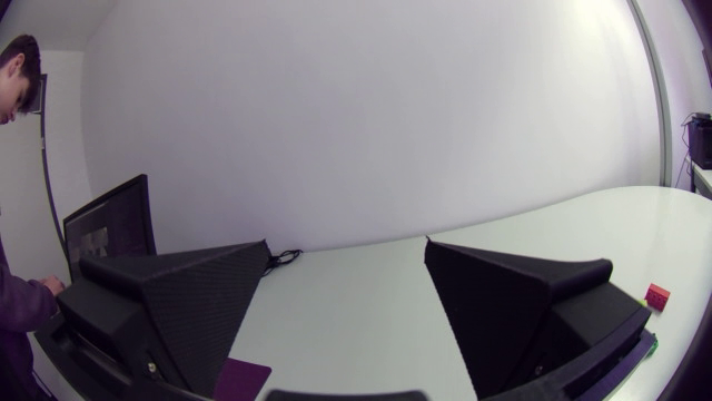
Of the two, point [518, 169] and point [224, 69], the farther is point [224, 69].
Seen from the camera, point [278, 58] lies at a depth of 76 cm.
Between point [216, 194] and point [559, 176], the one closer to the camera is point [559, 176].
